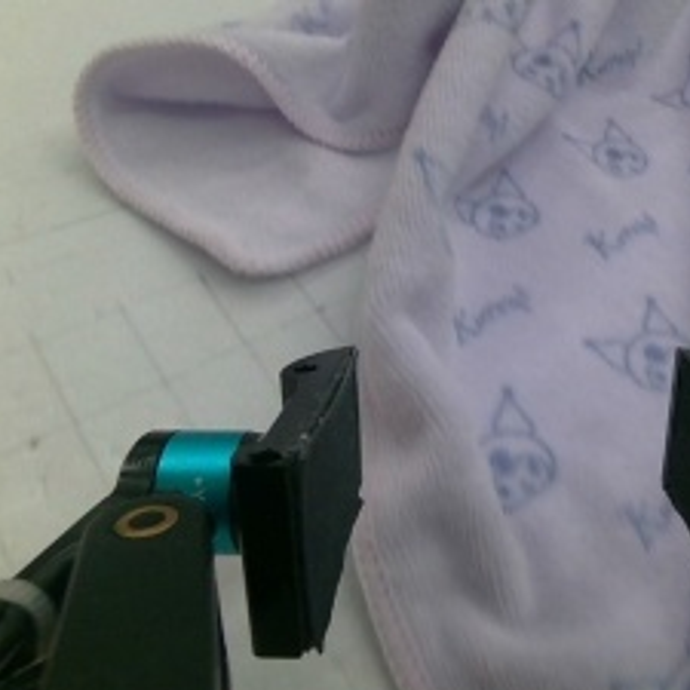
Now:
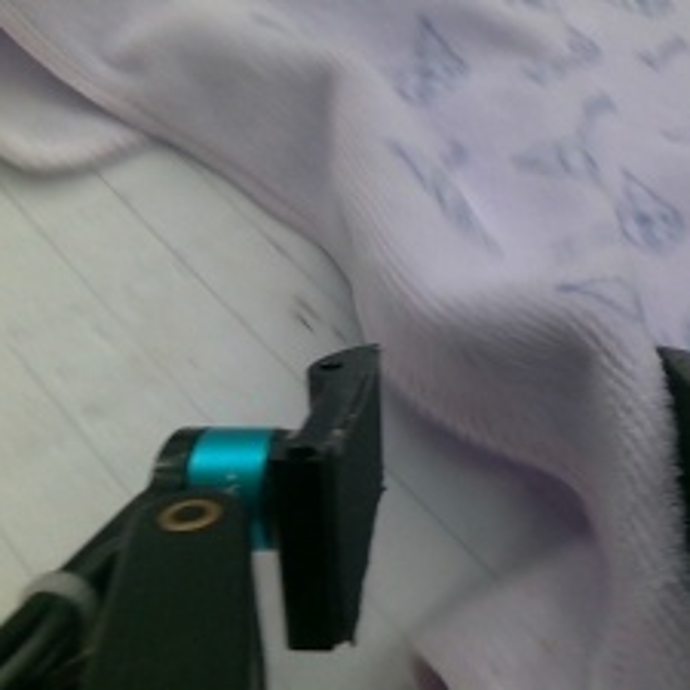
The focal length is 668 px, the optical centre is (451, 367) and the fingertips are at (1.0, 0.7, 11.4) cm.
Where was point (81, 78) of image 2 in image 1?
[308, 178]
